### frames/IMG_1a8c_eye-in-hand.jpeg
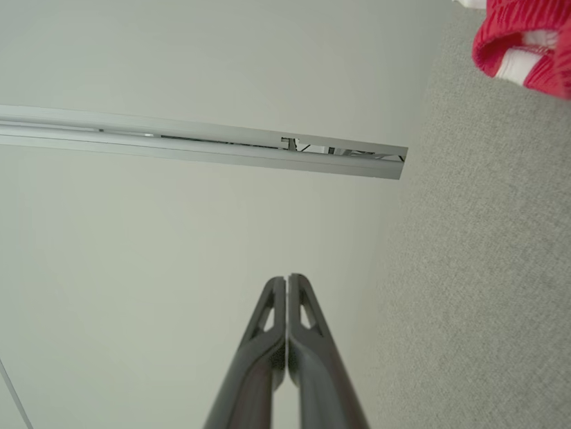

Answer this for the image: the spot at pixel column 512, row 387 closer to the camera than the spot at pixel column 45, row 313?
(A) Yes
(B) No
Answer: (A) Yes
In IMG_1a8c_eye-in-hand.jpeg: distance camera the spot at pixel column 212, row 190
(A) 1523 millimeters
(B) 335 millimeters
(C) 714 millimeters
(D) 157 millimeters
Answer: (C) 714 millimeters
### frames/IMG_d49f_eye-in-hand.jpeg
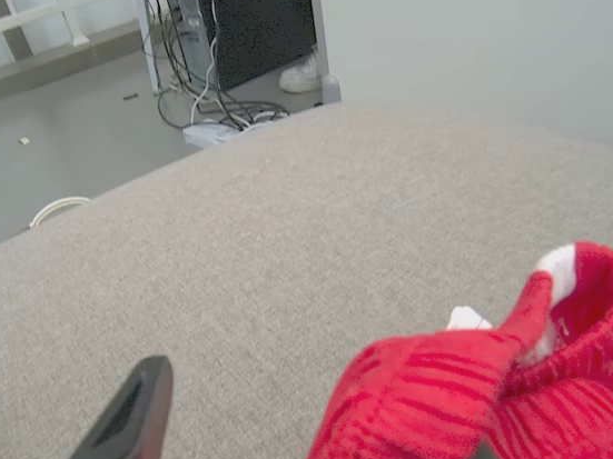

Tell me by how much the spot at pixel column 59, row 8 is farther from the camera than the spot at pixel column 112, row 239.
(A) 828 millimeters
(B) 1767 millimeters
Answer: (B) 1767 millimeters
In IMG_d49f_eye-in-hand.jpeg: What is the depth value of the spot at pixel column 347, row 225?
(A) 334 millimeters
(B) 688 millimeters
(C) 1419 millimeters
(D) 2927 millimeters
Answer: (A) 334 millimeters
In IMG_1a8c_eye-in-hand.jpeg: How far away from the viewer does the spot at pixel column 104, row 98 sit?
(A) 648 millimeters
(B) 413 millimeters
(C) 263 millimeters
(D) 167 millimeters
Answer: (A) 648 millimeters
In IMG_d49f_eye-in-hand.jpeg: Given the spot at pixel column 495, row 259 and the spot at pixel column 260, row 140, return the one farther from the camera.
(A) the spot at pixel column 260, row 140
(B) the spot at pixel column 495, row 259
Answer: (A) the spot at pixel column 260, row 140
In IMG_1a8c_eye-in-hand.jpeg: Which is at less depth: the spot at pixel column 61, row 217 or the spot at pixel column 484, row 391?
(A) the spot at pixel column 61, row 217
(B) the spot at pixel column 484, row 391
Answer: (B) the spot at pixel column 484, row 391
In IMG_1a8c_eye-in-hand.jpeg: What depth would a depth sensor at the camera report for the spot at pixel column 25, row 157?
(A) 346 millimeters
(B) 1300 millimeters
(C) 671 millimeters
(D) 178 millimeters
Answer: (C) 671 millimeters
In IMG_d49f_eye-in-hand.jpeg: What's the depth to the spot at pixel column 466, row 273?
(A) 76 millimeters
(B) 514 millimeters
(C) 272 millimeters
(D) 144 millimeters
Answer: (C) 272 millimeters
